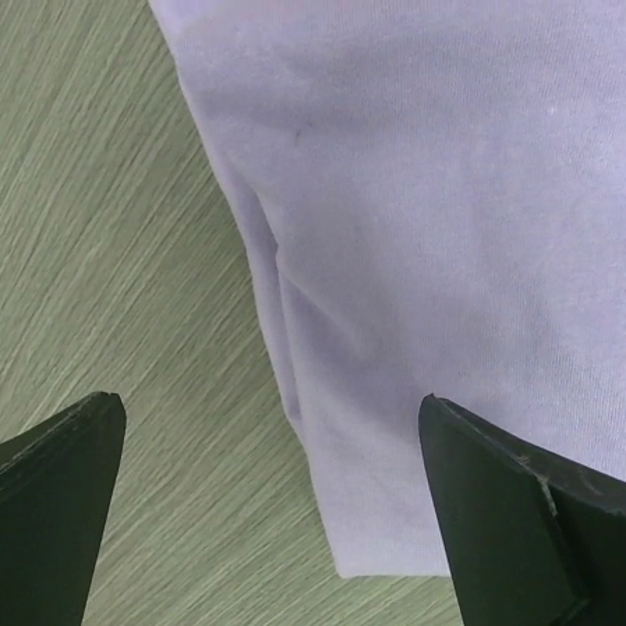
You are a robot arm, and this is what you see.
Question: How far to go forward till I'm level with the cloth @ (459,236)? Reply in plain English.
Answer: Roughly 3.9cm.

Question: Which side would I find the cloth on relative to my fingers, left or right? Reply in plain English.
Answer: That's right.

